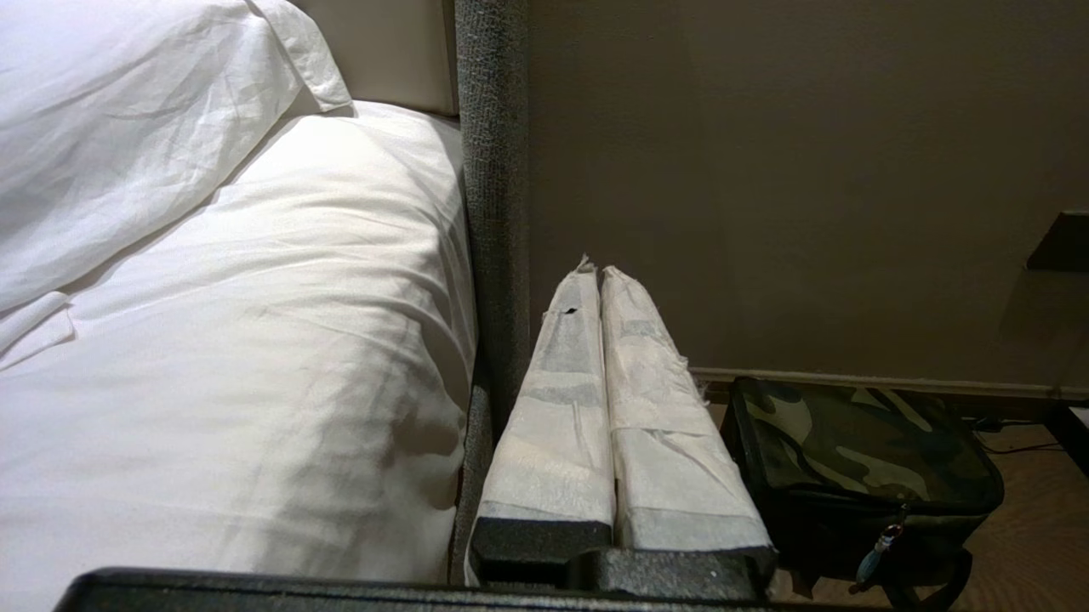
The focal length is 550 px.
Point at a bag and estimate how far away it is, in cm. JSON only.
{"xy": [871, 477], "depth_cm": 71.2}
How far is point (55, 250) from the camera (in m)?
0.314
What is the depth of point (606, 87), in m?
0.709
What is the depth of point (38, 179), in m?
0.320
